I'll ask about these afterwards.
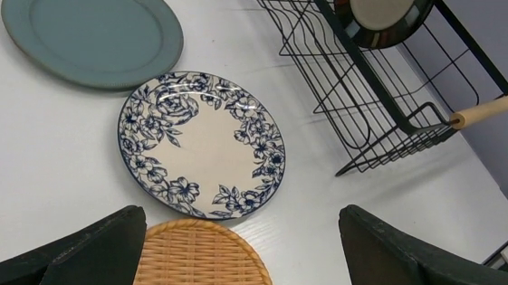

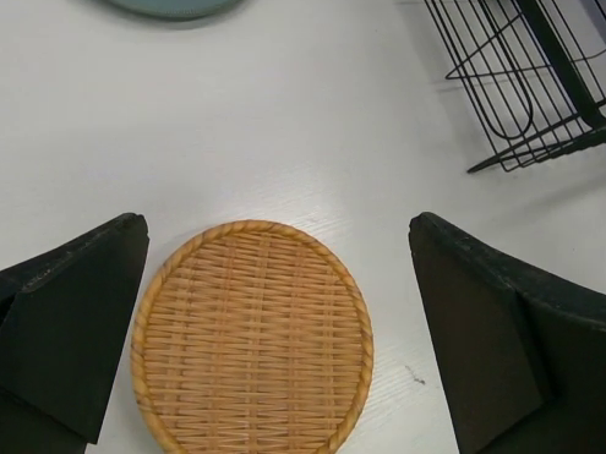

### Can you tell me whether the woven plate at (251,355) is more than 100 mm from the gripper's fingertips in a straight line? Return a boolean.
true

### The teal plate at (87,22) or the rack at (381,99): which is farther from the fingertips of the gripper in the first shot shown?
the teal plate

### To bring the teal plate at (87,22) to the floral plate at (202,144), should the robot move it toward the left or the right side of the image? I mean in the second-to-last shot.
right

